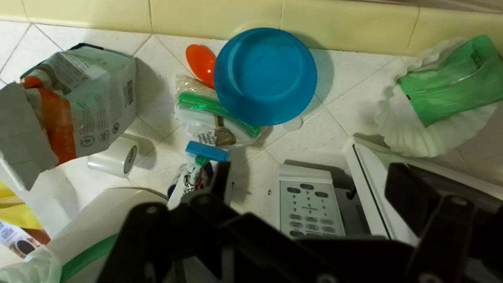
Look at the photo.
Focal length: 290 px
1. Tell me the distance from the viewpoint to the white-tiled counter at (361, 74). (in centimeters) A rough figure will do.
37cm
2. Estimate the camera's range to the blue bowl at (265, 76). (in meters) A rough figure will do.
0.38m
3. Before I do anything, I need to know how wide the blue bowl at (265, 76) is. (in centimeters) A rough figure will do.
12cm
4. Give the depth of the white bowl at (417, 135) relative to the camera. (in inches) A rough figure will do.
15in
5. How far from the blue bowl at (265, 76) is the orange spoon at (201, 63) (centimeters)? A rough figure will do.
8cm
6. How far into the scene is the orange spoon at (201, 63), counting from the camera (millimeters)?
364mm
